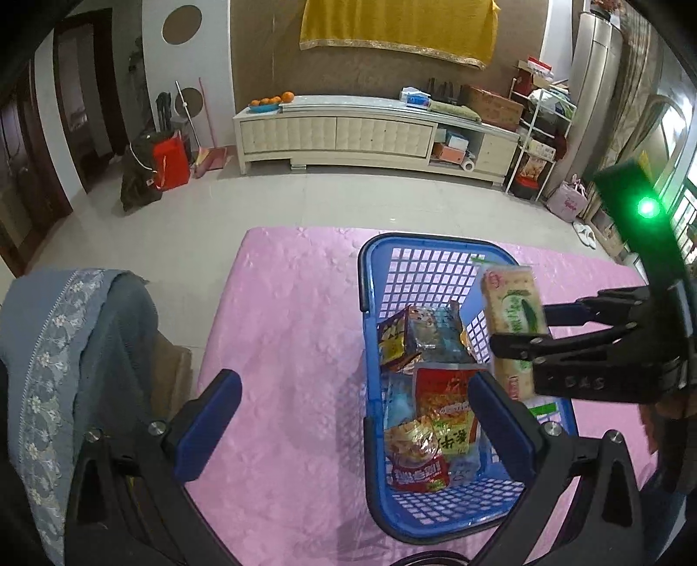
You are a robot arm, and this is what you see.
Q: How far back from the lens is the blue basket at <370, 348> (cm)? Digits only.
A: 18.7
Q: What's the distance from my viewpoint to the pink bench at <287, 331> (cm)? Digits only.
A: 33.1
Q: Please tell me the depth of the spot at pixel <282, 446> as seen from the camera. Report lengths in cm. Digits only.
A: 24.1
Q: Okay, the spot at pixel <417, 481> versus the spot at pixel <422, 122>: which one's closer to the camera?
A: spot at pixel <417, 481>
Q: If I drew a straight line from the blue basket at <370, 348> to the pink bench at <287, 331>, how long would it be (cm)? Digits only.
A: 17.3
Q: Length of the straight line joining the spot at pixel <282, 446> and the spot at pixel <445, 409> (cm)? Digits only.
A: 17.0
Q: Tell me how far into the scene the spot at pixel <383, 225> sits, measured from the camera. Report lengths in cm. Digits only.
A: 117.9
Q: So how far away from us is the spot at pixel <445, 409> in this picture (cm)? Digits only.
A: 21.2
